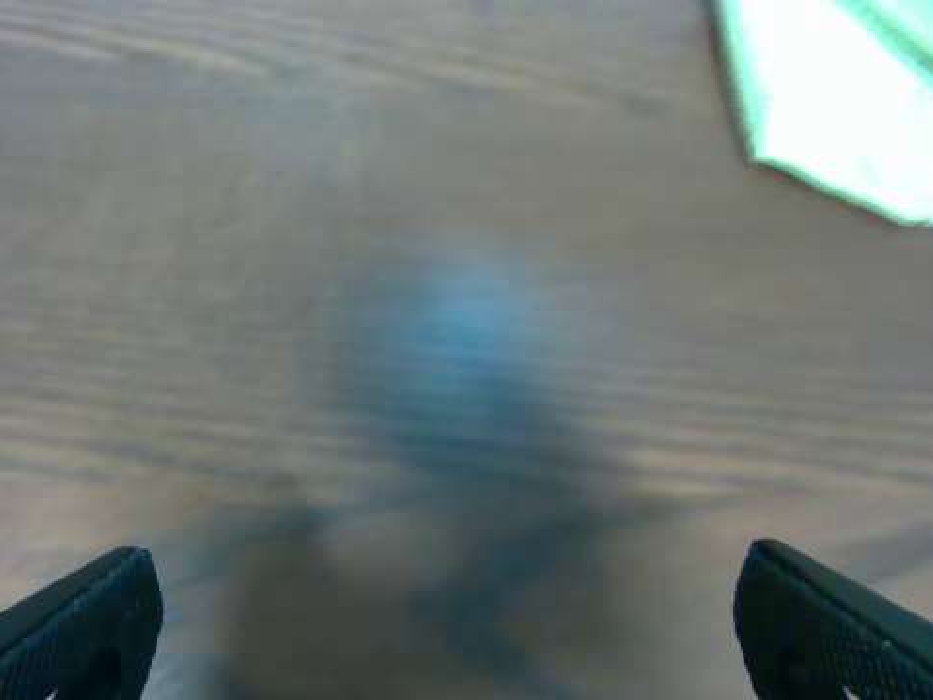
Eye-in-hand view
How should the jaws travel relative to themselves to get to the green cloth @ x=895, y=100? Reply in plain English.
To get to the green cloth @ x=895, y=100: 22.0 cm right, 4.8 cm up and 25.2 cm forward.
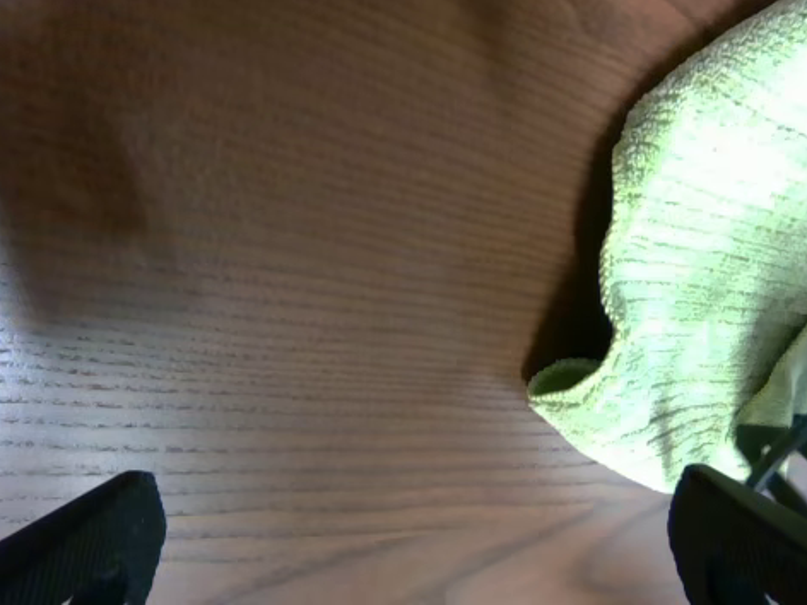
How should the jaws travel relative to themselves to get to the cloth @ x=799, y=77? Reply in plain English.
To get to the cloth @ x=799, y=77: 14.0 cm right, 5.7 cm up and 13.9 cm forward.
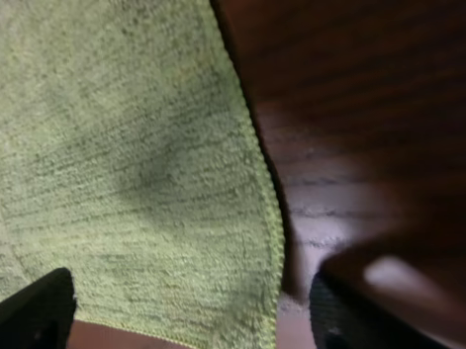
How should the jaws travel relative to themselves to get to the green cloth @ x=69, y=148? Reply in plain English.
To get to the green cloth @ x=69, y=148: 5.0 cm left, 2.7 cm up and 5.3 cm forward.
